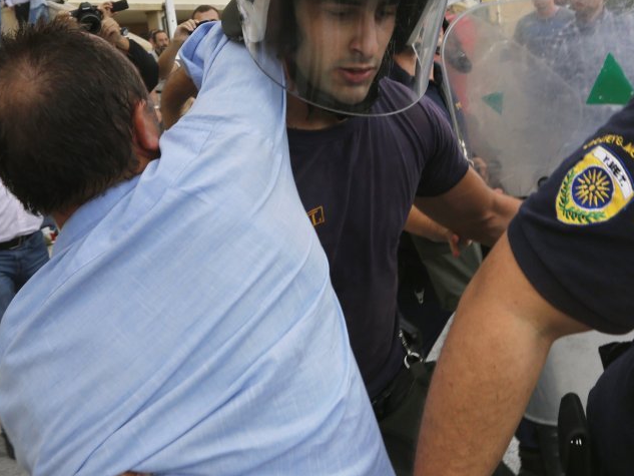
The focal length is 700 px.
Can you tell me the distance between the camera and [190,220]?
3.08ft

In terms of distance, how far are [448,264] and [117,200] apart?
78.5 inches

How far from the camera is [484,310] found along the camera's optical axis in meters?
0.85

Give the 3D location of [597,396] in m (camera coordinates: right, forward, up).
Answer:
(0.47, 1.17, -0.27)

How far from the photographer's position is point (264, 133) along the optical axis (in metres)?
1.15

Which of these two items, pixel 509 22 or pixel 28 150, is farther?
pixel 509 22

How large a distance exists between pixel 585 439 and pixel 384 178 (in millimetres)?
728

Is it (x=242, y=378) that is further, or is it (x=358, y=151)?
(x=358, y=151)

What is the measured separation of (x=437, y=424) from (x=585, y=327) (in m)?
0.22

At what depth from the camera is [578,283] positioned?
0.77 m

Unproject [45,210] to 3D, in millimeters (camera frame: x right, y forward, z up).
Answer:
(-429, 1123, 43)

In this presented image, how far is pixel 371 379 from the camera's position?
65.9 inches

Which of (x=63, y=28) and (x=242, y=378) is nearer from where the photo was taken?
(x=242, y=378)

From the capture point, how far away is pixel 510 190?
1946 mm

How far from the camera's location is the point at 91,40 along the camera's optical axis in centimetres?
115

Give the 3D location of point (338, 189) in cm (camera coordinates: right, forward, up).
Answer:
(5, 153, 10)

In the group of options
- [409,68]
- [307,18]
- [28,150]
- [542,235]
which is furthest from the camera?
[409,68]

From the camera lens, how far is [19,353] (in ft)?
3.18

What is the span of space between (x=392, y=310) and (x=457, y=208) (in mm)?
332

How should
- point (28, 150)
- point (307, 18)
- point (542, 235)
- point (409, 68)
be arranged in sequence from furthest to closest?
point (409, 68), point (307, 18), point (28, 150), point (542, 235)

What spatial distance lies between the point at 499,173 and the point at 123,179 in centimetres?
117

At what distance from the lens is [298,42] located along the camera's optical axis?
4.61 feet

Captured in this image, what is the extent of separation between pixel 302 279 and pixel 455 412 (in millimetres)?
285
